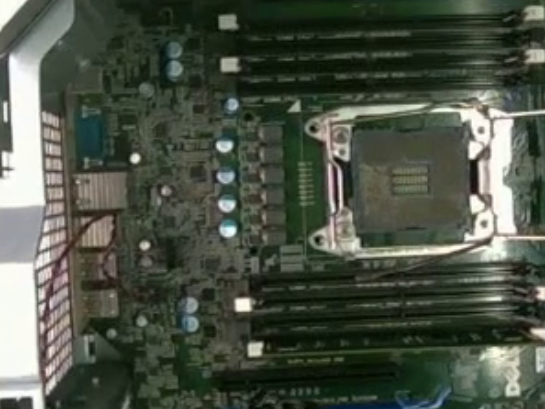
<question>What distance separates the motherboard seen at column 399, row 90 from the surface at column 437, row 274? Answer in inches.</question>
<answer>3.7</answer>
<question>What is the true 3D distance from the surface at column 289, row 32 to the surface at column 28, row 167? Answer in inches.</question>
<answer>6.9</answer>
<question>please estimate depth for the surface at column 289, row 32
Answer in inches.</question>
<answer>13.9</answer>
